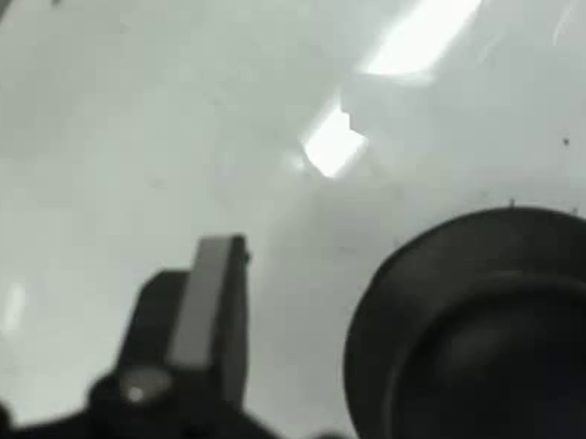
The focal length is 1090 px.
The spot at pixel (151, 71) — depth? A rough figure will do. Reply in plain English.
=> About 221 mm from the camera.
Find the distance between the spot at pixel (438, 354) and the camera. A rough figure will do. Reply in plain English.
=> Depth: 183 mm.
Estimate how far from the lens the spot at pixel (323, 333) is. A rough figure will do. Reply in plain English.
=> Roughly 229 mm.
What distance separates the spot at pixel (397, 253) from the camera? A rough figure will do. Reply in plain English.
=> Roughly 219 mm.
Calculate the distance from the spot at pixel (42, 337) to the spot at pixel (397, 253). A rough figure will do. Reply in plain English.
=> They're about 78 mm apart.
